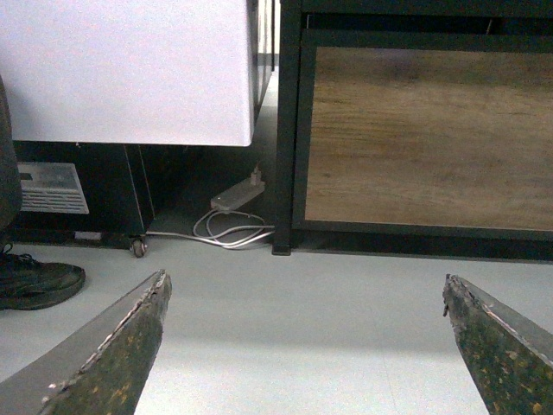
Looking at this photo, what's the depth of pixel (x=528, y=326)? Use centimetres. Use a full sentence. Pixel (x=528, y=326) is at a depth of 7.5 centimetres.
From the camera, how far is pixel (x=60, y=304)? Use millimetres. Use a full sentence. Pixel (x=60, y=304) sits 816 millimetres from the camera.
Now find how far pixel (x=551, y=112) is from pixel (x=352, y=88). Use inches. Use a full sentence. The distance separating pixel (x=352, y=88) and pixel (x=551, y=112) is roughly 17.4 inches.
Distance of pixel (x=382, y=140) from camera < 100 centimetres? Yes.
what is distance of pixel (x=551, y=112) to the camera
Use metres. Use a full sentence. From the lens, pixel (x=551, y=112) is about 0.748 metres away.
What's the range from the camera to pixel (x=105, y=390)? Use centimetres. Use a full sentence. Pixel (x=105, y=390) lies at roughly 6.9 centimetres from the camera.
